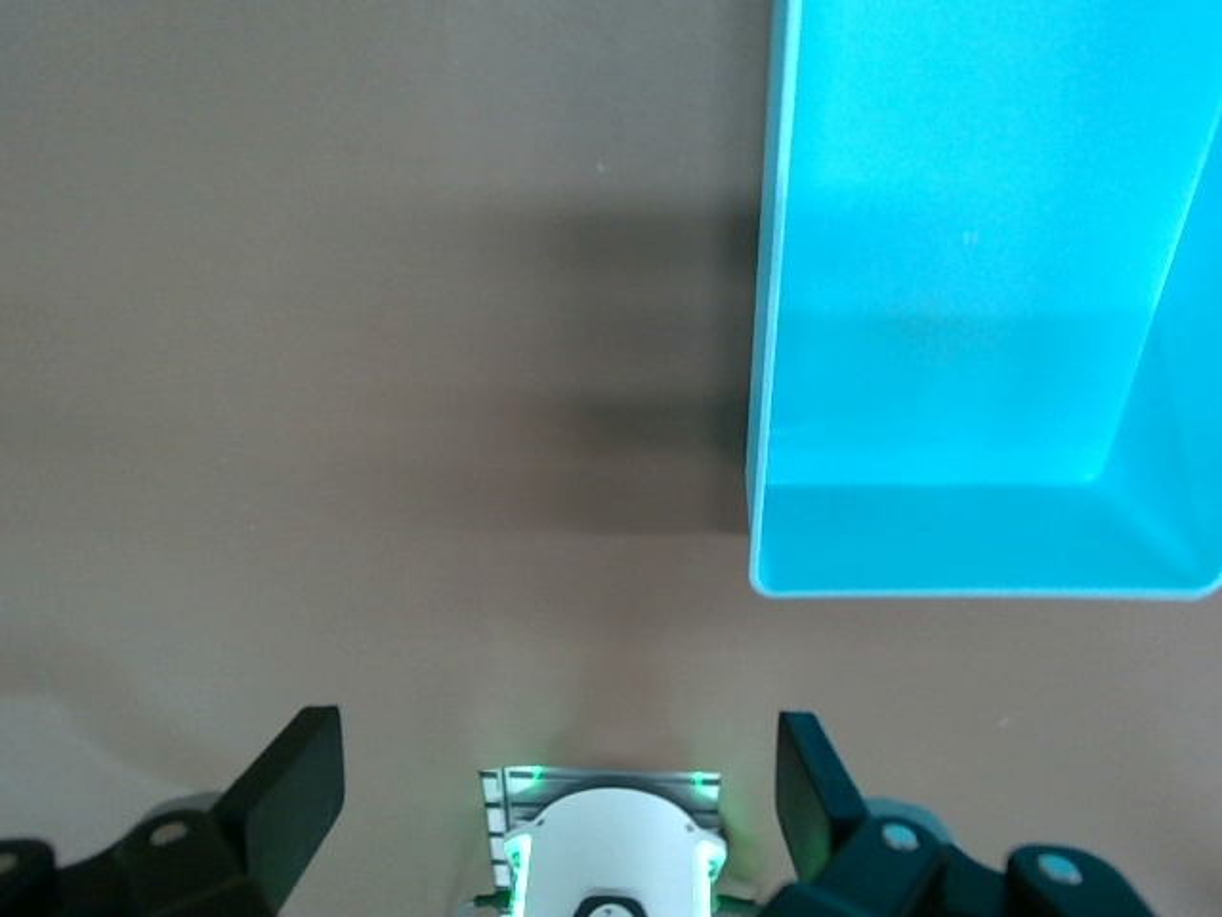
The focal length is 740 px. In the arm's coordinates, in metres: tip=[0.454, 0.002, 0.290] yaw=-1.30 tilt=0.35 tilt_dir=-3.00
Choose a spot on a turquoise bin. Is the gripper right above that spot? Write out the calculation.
Turquoise bin: at (986, 377)
Going straight down, the gripper lands at: (613, 338)
Offset right in the image ≈ 0.216 m
Offset up in the image ≈ -0.022 m
Image right, in the arm's axes = (cos(yaw), sin(yaw)) = (cos(-1.30), sin(-1.30)) = (0.267, -0.964)
Image up, in the arm's axes = (-sin(yaw), cos(yaw)) = (0.964, 0.267)
Move = offset right * image right + offset up * image up = 0.216 * (0.267, -0.964) + (-0.022) * (0.964, 0.267) = (0.036, -0.214) m
New position = tip + move = (0.454, 0.002) + (0.036, -0.214) = (0.490, -0.212) m
Length of the move = sqrt(0.036^2 + (-0.214)^2) = 0.217 m
Lined up (within 0.02 m)? 0.217 >= 0.02, so no
